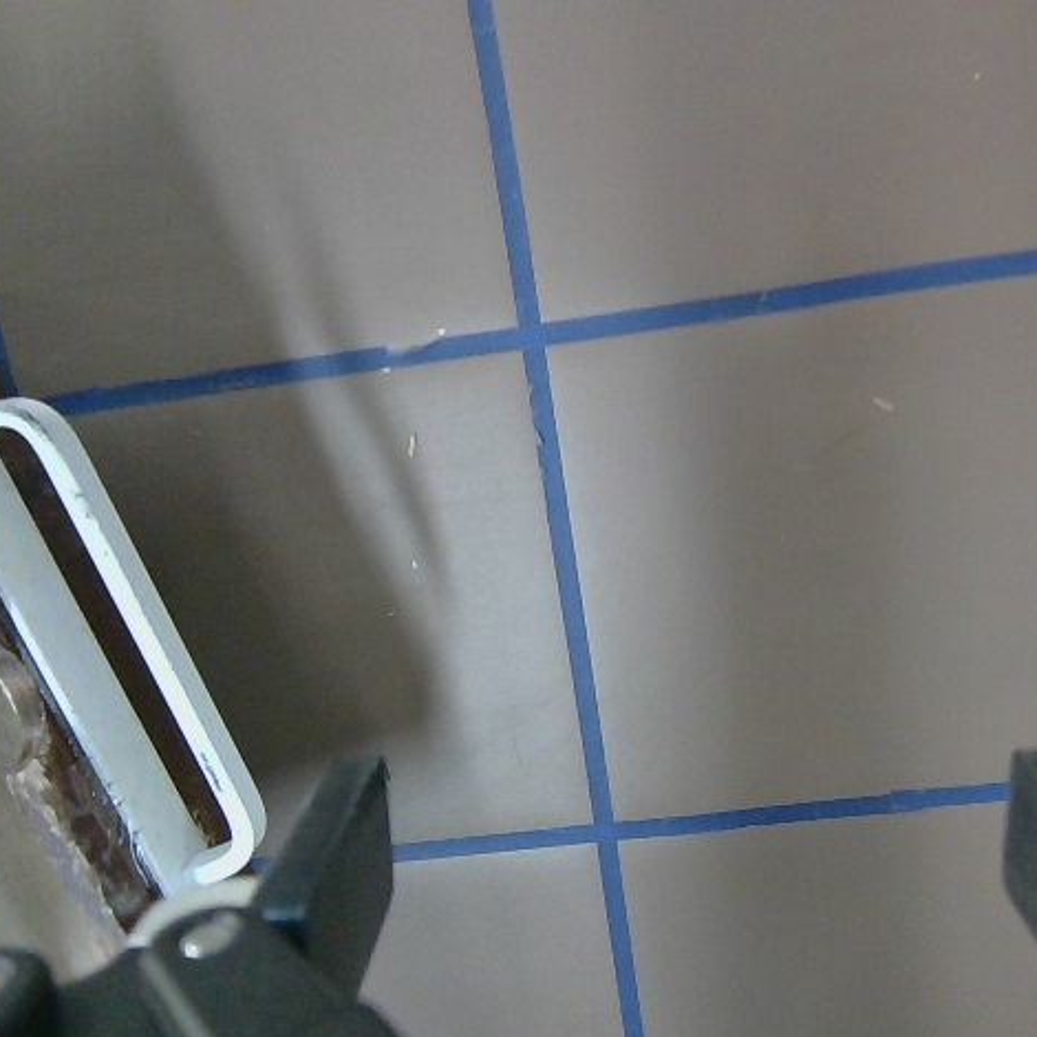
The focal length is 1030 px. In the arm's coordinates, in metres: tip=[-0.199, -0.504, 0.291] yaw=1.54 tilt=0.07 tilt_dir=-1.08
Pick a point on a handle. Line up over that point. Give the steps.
Handle: pixel (140, 603)
Where the gripper would land: (703, 452)
Gap right in the picture ≈ -0.167 m
Gap up in the picture ≈ -0.018 m
Picture right, in the arm's axes = (cos(yaw), sin(yaw)) = (cos(1.54), sin(1.54)) = (0.031, 1.000)
Picture up, in the arm's axes = (-sin(yaw), cos(yaw)) = (-1.000, 0.031)
Move = gap right × picture right + gap up × picture up = -0.167 × (0.031, 1.000) + (-0.018) × (-1.000, 0.031) = (0.013, -0.168) m
New position = tip + move = (-0.199, -0.504) + (0.013, -0.168) = (-0.186, -0.672) m
Distance to move = √(0.013² + (-0.168)²) = 0.169 m
Lined up before the move (within 0.02 m)? 0.169 ≥ 0.02, so no
